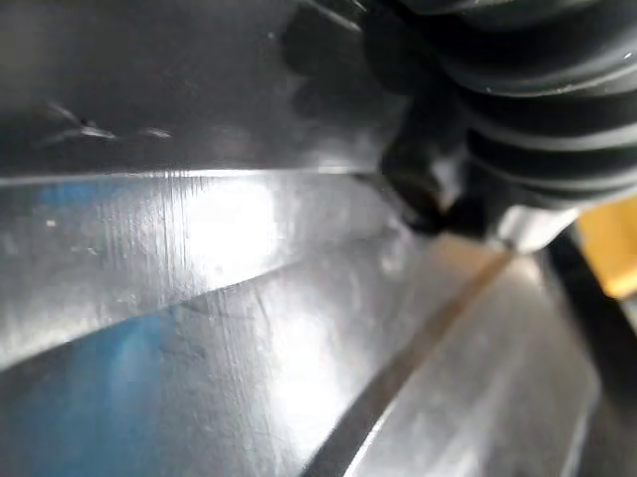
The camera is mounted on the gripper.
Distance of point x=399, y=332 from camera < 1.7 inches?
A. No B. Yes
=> A
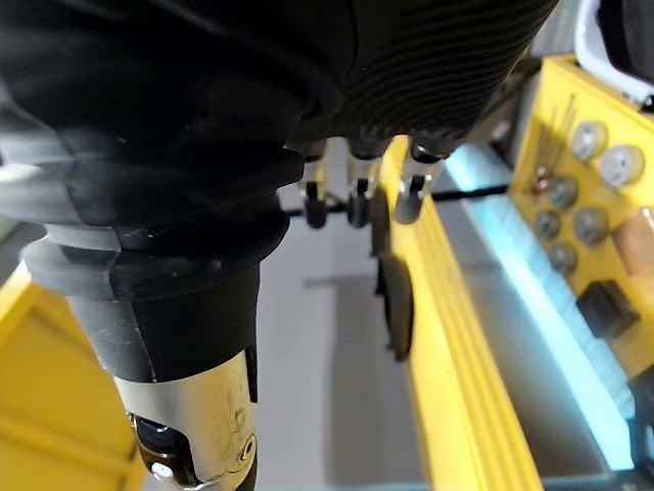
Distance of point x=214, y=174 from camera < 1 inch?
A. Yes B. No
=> B
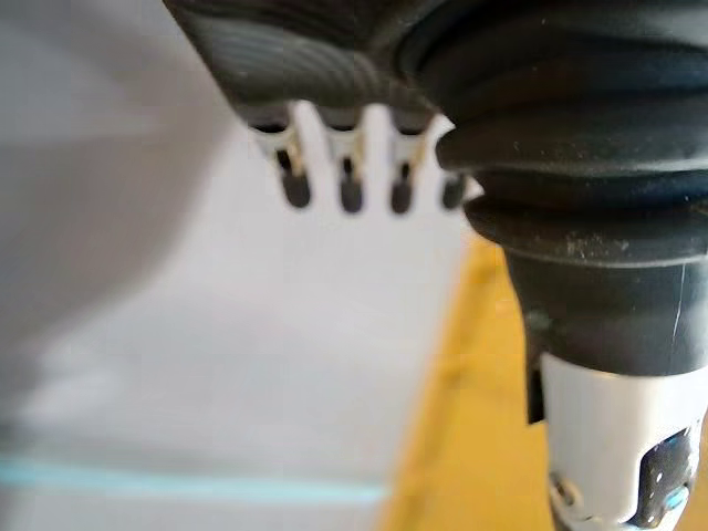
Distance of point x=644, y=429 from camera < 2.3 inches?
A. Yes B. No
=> B
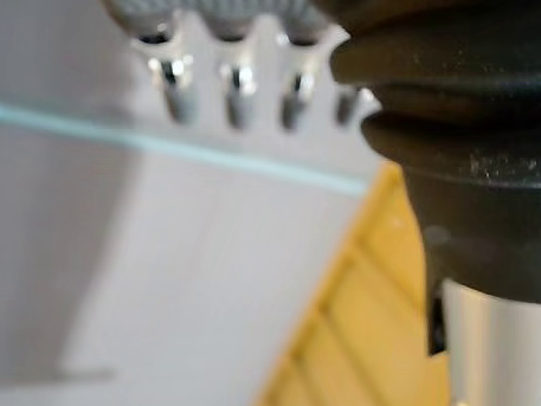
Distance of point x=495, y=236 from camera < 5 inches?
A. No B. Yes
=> B
